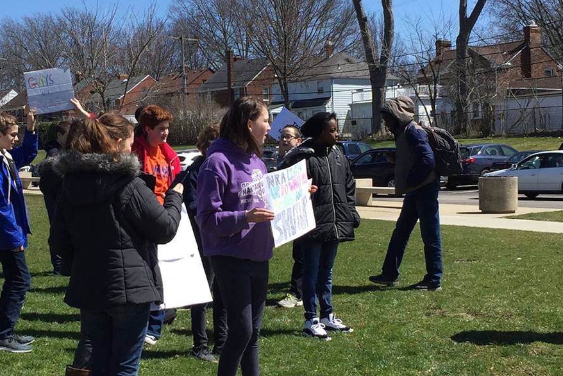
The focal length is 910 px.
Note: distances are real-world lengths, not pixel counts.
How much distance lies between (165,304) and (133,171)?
4.21ft

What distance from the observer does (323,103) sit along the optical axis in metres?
70.7

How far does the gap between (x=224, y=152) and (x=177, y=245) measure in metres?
0.93

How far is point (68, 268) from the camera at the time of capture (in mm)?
4342

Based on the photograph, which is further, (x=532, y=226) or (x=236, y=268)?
(x=532, y=226)

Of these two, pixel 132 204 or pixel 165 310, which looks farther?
pixel 165 310

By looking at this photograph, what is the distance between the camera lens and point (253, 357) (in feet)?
16.7

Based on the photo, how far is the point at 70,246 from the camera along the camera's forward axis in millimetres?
4189

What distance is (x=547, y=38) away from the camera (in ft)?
209

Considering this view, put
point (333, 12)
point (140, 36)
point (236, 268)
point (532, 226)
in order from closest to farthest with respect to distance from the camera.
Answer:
point (236, 268) < point (532, 226) < point (140, 36) < point (333, 12)

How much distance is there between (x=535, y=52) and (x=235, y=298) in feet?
215

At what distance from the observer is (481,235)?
581 inches

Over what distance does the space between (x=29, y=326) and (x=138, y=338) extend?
12.2ft

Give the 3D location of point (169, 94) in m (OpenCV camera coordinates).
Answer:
(-7.76, -6.45, 62.84)

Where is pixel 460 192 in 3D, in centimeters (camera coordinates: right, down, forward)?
(566, 15, 2968)

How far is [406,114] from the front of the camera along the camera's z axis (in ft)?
30.2

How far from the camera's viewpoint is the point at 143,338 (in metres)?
4.19

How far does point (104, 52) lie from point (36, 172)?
109 ft

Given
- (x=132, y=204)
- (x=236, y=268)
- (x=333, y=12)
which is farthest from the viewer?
(x=333, y=12)

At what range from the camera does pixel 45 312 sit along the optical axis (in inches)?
321

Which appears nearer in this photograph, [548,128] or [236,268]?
[236,268]

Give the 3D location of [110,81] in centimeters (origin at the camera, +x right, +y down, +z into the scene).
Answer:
(-776, -485, 4104)

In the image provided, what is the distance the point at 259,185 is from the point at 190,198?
213 centimetres
